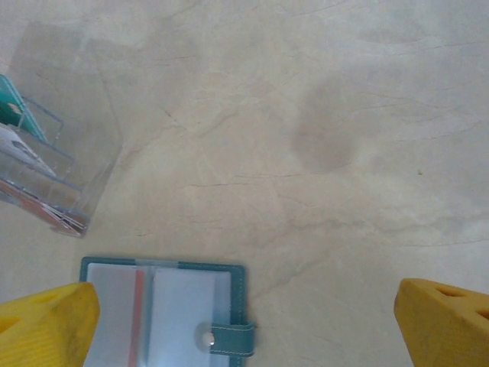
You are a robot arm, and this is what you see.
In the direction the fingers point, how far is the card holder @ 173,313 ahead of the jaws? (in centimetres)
approximately 10.0 cm

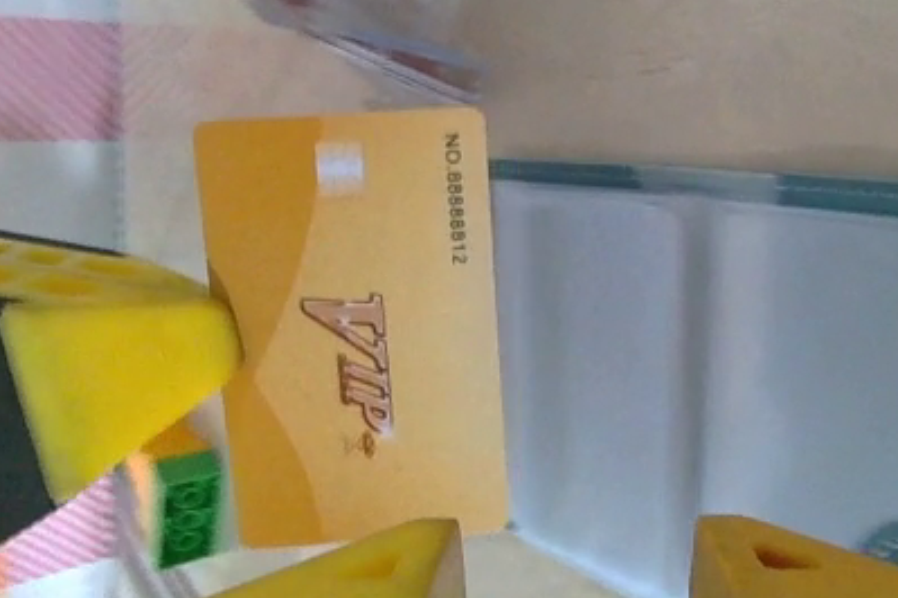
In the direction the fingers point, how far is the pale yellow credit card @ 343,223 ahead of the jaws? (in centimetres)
approximately 7.9 cm

